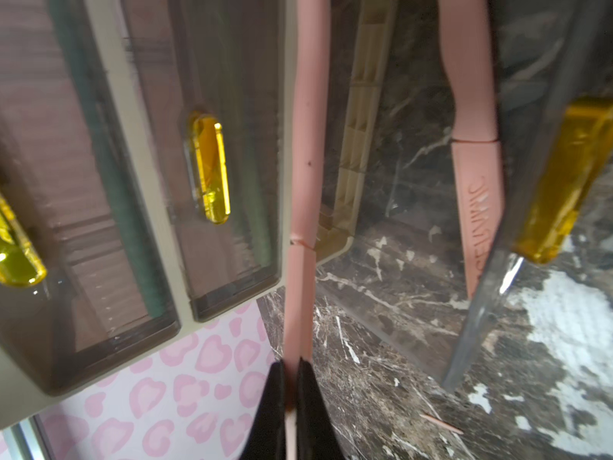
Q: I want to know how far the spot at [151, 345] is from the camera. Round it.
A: 0.15 m.
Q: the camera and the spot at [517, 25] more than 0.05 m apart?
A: Yes.
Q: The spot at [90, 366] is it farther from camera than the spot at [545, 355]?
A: No.
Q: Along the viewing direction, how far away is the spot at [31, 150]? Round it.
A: 0.08 m.
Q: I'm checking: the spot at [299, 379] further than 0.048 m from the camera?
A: Yes.
